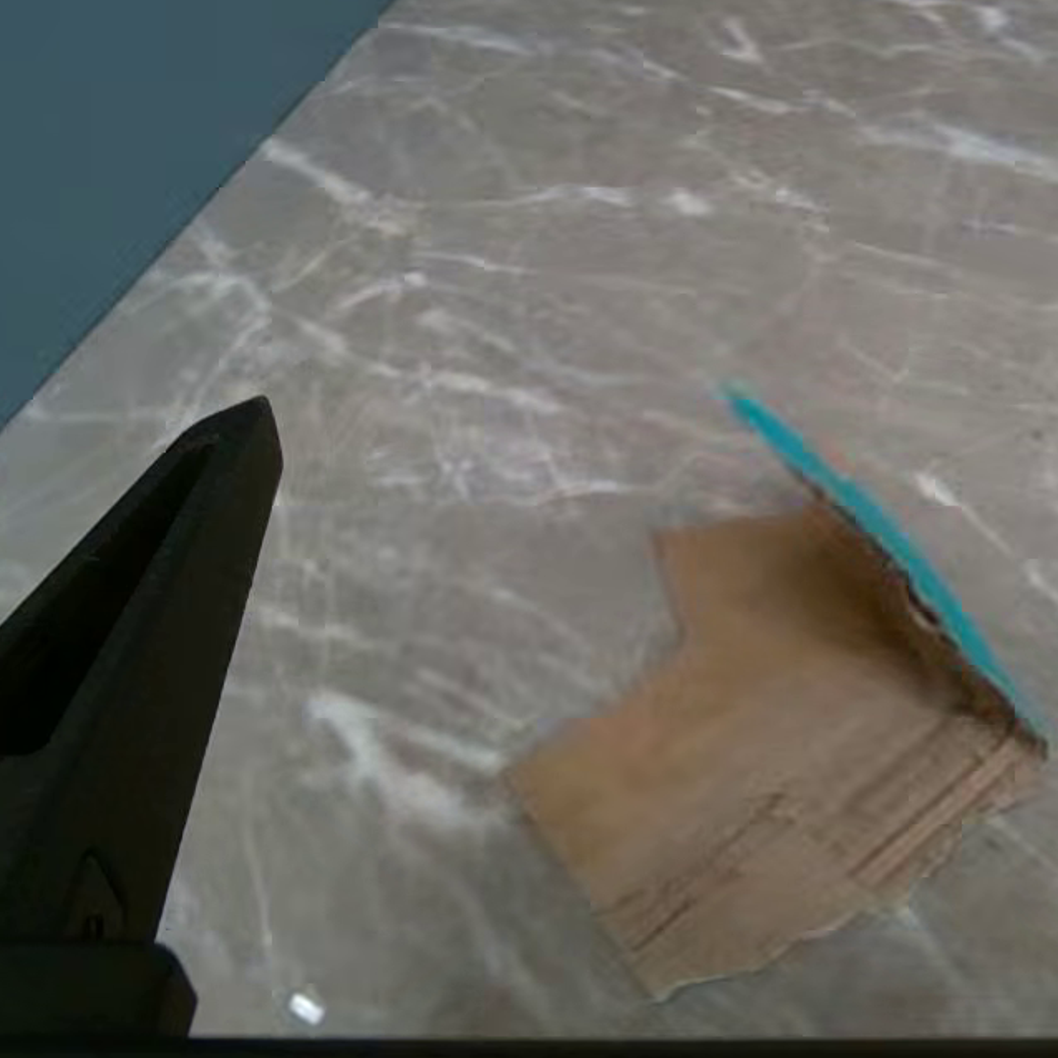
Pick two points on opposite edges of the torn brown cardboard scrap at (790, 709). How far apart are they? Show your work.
Physical size ≈ 7.1 cm
Endpoints: (579, 886), (912, 607)
Size in the image = √((912 − 579)² + (886 − 607)²) = 434 px
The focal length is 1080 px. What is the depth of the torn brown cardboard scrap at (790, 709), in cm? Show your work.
Distance = focal length × physical size ÷ size in the image = 1080 × 7.1 ÷ 434 = 17.7 cm
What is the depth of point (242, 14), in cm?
30.0
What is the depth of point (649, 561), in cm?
19.5
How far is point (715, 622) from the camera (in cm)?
18.6
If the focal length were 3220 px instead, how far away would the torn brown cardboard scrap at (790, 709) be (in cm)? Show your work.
Distance = focal length × physical size ÷ size in the image = 3220 × 7.1 ÷ 434 = 52.7 cm
